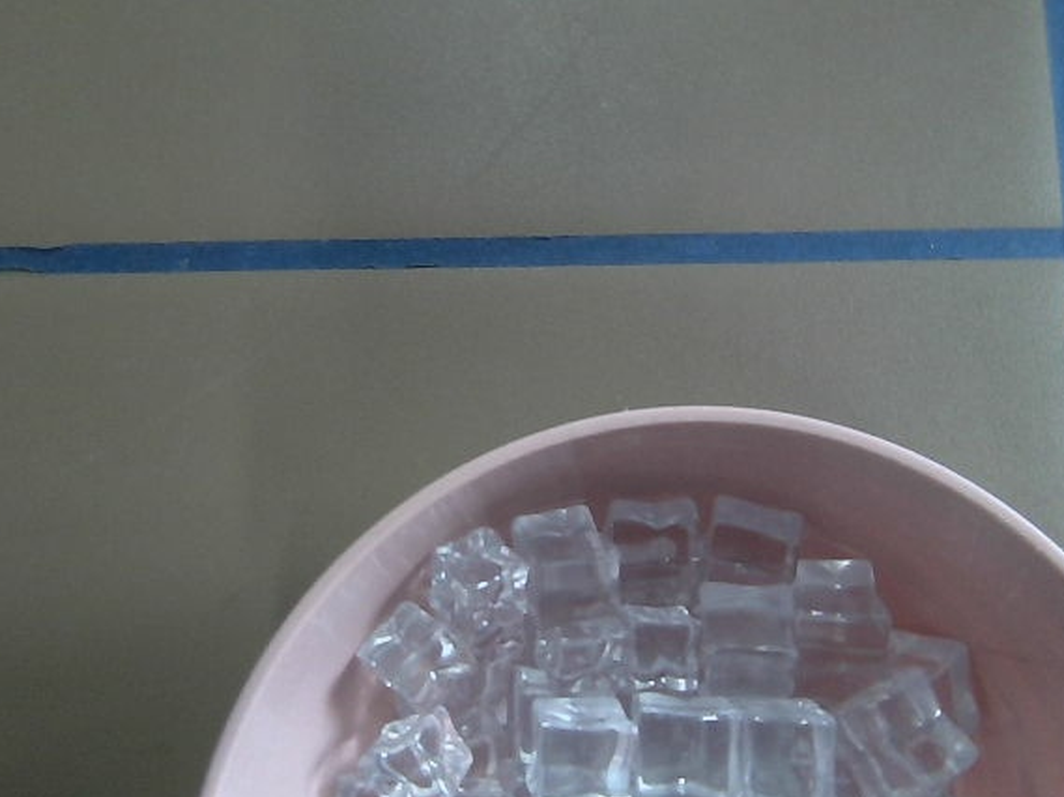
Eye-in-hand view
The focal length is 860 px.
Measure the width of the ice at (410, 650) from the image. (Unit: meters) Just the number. 0.019
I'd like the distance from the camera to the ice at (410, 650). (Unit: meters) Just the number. 0.215
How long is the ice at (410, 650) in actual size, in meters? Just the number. 0.030
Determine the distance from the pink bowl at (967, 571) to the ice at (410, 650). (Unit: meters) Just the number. 0.132
